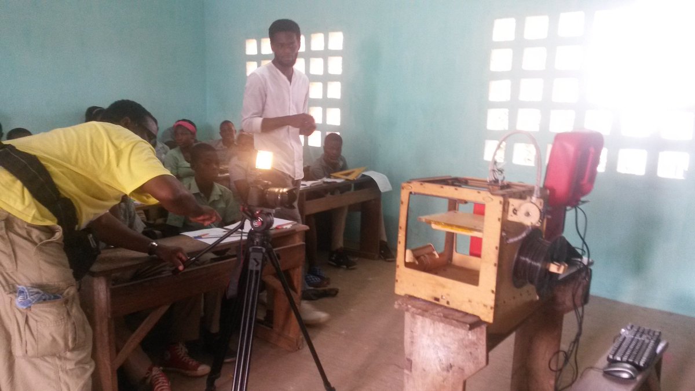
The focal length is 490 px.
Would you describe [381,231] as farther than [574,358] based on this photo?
Yes

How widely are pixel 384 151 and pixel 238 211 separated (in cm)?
170

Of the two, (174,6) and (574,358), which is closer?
(574,358)

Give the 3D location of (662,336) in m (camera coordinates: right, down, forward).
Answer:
(1.77, 0.79, 2.75)

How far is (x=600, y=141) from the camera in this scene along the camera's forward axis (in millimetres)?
1785

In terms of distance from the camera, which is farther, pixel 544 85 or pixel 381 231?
pixel 381 231

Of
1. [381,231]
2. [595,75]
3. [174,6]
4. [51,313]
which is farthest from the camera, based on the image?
[174,6]

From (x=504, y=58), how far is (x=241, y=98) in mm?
2732

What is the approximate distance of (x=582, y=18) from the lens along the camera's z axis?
3146 millimetres

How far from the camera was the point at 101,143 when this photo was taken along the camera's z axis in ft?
4.45

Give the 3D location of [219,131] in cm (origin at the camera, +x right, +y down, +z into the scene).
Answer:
(-137, -69, 527)

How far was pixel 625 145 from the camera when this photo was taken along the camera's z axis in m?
3.10

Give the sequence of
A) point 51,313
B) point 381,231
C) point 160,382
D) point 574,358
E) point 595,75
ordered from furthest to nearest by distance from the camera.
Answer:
point 381,231 → point 595,75 → point 574,358 → point 160,382 → point 51,313

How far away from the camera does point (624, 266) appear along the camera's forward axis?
3.21m

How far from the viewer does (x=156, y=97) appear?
504 centimetres

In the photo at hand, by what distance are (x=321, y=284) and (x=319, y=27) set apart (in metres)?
2.33

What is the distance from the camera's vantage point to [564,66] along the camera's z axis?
10.6ft

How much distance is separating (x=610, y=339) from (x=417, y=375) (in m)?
1.82

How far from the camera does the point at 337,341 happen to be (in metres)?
2.59

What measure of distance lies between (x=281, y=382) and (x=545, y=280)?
1.29m

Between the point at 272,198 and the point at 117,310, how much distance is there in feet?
2.20

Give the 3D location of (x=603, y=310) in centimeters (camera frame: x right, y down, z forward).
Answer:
(162, 73, 311)

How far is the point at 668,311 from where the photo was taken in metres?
3.09
